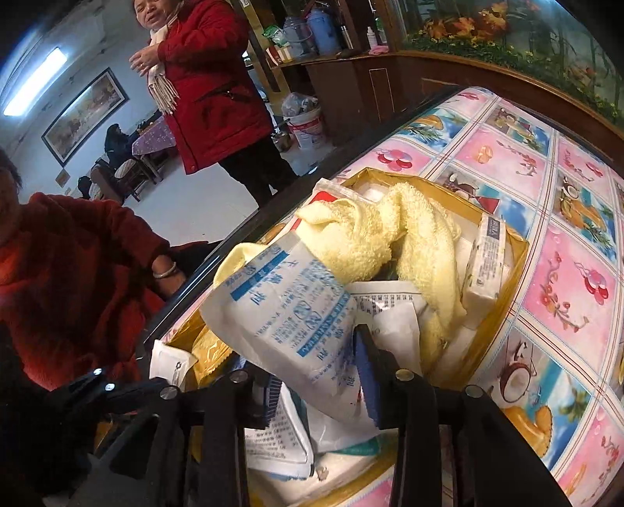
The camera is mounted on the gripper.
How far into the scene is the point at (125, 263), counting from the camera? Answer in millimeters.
roughly 422 mm
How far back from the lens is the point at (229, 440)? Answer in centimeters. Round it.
roughly 5 cm
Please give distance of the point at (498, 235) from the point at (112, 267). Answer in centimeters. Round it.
roughly 60 cm
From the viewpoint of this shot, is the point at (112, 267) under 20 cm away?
no
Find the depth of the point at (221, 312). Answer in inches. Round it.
roughly 3 in
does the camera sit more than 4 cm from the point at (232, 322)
yes
